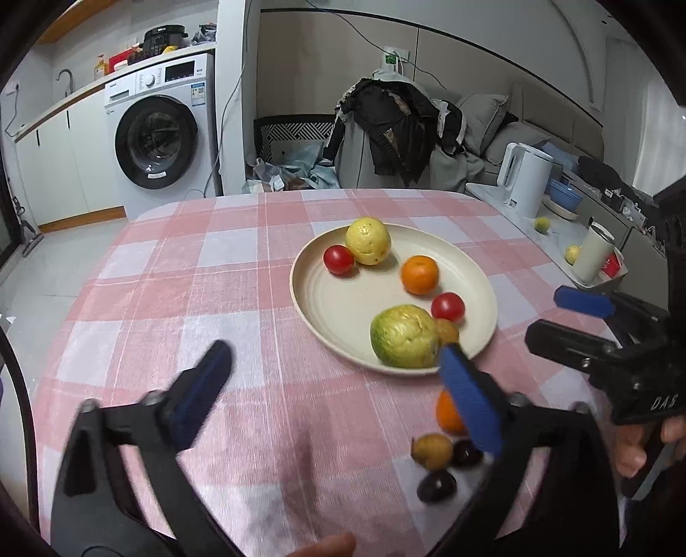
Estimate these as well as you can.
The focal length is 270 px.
1. Planning a pinch grasp: is the red tomato seen at x=339, y=259 narrower than the 70 millimeters finger gap?
Yes
2. From where this photo was taken, how far away is the green fruit seen at x=404, y=336? (Unit: mm) Reply in plain English.
It's roughly 160 millimeters from the lens.
3. Can I get the width of the orange seen at x=419, y=274? (Unit: mm) Reply in plain English.
Around 38 millimeters, I'd say.
4. Give me the range from the camera to the yellow fruit seen at x=368, y=240. (Unit: mm) Reply in plain English.
Roughly 258 millimeters from the viewpoint.
5. I need the actual distance from the checked cloth seen at x=240, y=300 to the small brown fruit seen at x=447, y=331, not the on-screen one. (Unit: mm) Reply in plain English.
I get 183 millimeters.
6. In the actual world, the plate seen at x=339, y=309 is how far from the orange seen at x=419, y=274? (Unit: mm) Reply in plain English.
~79 millimeters
